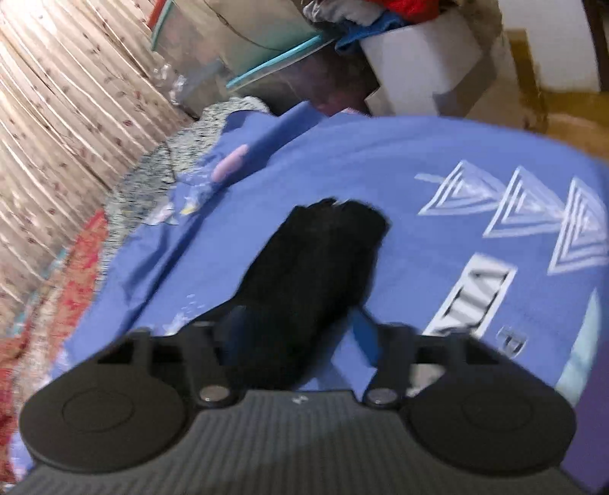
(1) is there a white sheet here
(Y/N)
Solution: N
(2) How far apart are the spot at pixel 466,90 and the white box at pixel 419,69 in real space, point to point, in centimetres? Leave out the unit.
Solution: 8.5
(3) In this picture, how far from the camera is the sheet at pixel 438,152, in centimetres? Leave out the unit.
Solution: 26.2
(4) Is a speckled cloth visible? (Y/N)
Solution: Y
